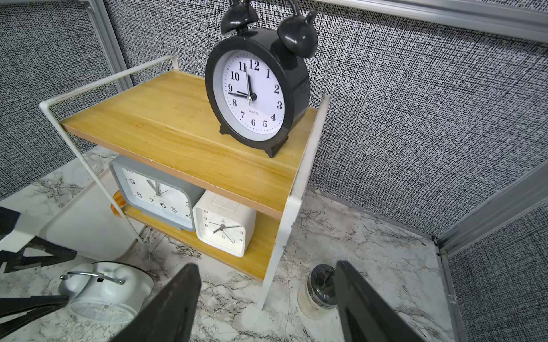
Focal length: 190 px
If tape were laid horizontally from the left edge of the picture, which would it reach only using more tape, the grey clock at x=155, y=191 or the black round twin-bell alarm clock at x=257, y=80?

The black round twin-bell alarm clock

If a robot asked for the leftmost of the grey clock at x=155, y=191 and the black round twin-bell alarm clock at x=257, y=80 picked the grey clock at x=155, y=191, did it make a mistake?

No

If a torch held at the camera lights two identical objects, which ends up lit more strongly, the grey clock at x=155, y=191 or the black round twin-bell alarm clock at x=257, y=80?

The black round twin-bell alarm clock

